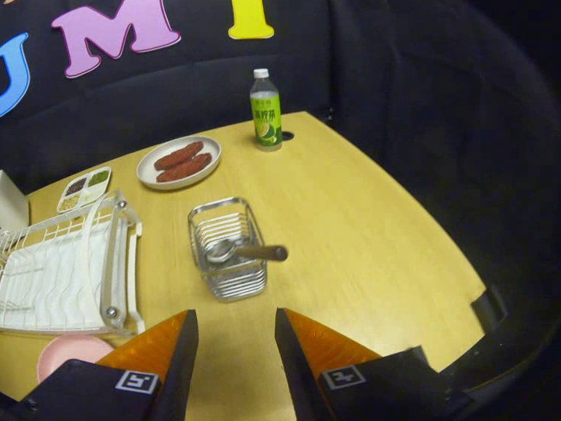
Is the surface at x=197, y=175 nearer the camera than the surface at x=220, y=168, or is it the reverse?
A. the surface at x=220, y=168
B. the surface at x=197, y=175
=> B
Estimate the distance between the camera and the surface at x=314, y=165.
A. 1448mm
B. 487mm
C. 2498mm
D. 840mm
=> B
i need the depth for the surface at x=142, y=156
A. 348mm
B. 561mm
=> B
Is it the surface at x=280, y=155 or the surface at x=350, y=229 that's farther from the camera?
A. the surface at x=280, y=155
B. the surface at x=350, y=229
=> A
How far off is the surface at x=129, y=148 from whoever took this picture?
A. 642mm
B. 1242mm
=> A
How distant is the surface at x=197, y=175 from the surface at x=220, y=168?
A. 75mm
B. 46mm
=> A
